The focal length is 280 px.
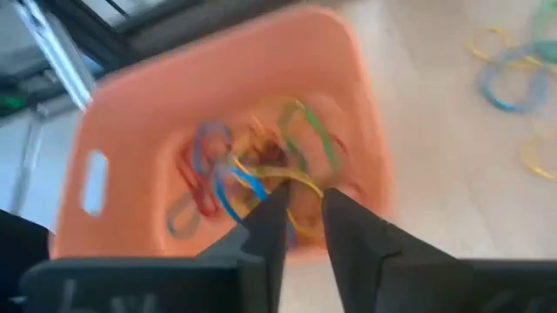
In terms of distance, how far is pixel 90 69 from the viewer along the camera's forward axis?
300mm

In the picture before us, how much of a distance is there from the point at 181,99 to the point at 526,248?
0.25 metres

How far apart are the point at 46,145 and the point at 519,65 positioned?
2303mm

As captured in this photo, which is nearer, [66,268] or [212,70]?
[66,268]

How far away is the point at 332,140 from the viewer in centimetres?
21.5

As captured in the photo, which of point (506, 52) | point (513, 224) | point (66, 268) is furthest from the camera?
point (506, 52)

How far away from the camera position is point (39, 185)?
66.06 inches

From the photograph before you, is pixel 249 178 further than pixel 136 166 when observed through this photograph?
No

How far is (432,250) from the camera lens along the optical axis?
6.0 cm

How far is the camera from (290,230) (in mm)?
199

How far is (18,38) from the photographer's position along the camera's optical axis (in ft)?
1.39

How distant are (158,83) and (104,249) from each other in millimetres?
124

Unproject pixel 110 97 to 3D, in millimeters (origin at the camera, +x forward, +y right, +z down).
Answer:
(213, -127, -44)

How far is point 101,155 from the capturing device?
215mm

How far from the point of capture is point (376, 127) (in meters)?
0.13

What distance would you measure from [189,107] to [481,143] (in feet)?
0.71

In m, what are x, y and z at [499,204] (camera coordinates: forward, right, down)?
(0.167, 0.133, 0.030)

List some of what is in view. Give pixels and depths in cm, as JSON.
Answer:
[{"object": "bin", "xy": [131, 114], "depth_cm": 22.8}]
